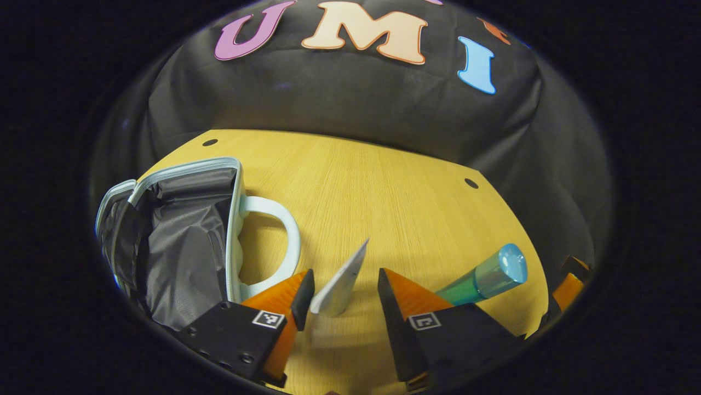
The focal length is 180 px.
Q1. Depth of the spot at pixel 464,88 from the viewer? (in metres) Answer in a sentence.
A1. The camera is separated from the spot at pixel 464,88 by 0.317 metres.

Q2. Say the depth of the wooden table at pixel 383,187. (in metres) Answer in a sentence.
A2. The distance between the lens and the wooden table at pixel 383,187 is 0.341 metres.

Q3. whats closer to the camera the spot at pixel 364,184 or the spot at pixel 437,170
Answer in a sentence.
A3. Of the spot at pixel 364,184 and the spot at pixel 437,170, nearest the camera position is the spot at pixel 364,184.

